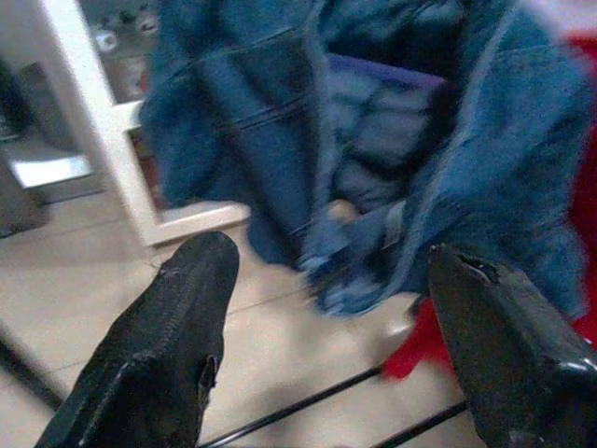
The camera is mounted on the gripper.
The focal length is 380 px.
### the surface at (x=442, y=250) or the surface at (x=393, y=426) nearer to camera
The surface at (x=442, y=250)

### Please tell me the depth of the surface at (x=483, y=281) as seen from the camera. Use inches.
About 3.0 inches

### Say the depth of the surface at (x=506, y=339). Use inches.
About 2.7 inches

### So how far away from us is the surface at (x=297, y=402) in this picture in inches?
About 32.0 inches

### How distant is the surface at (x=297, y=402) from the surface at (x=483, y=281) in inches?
About 32.6 inches

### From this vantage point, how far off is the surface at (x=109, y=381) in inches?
About 2.2 inches

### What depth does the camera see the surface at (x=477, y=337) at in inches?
About 3.0 inches

